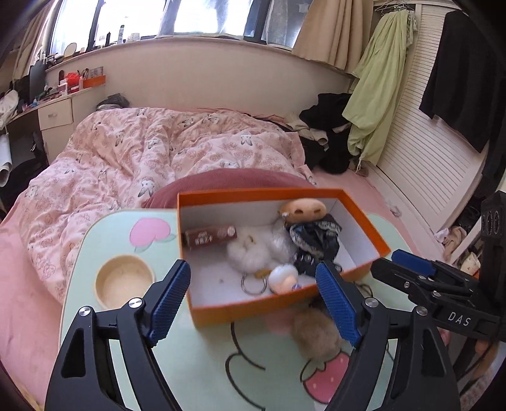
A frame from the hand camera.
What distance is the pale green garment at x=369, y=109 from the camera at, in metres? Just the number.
0.801
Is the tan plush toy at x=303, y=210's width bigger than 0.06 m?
Nope
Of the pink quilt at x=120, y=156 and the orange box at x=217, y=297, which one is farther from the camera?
pink quilt
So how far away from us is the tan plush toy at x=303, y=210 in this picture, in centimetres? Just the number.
21.9
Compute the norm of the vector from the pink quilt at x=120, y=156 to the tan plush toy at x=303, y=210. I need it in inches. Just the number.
28.0
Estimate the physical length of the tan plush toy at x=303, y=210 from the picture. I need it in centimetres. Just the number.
5.7
